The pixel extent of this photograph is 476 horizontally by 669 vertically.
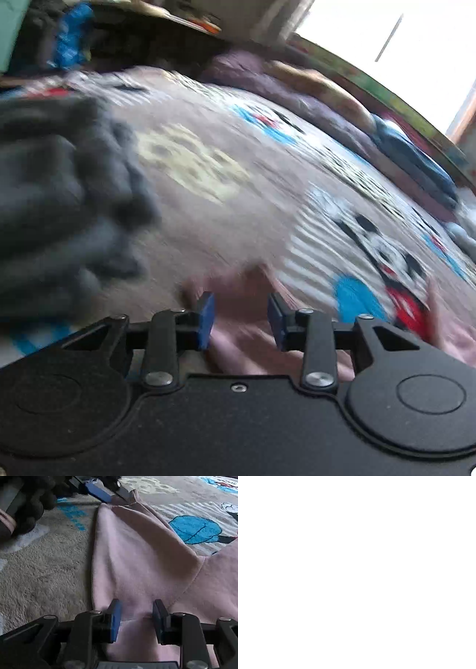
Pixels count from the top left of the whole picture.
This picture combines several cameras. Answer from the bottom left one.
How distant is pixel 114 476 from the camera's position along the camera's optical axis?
10.06 inches

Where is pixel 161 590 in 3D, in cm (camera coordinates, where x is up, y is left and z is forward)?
(-1.4, -3.2, 15.6)

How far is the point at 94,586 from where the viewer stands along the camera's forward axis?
6.59 inches

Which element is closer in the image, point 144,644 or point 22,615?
point 144,644

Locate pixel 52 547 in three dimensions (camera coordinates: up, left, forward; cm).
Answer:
(2.6, 7.1, 21.5)

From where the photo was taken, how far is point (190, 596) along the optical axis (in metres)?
0.149

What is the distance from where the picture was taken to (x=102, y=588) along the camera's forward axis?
0.538 ft

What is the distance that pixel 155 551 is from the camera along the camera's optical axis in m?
0.190

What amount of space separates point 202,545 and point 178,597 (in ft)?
0.424

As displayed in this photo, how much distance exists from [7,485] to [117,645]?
17.6 centimetres

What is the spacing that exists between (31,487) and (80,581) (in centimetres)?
10.8

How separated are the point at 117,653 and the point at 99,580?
0.072m

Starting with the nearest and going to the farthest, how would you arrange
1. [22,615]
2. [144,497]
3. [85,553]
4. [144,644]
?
[144,644], [22,615], [85,553], [144,497]

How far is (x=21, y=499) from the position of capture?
188 mm

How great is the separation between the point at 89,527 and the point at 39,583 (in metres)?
0.115

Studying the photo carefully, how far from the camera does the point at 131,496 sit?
0.308m

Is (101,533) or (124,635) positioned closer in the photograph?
(124,635)

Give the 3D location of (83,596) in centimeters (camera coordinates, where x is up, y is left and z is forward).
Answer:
(-2.0, 2.8, 16.4)

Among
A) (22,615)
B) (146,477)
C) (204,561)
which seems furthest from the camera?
(146,477)

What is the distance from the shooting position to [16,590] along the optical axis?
0.532 feet

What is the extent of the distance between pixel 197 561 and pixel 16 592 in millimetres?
160

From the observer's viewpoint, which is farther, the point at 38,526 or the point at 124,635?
the point at 38,526

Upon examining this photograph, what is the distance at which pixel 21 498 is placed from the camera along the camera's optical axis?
0.188 meters
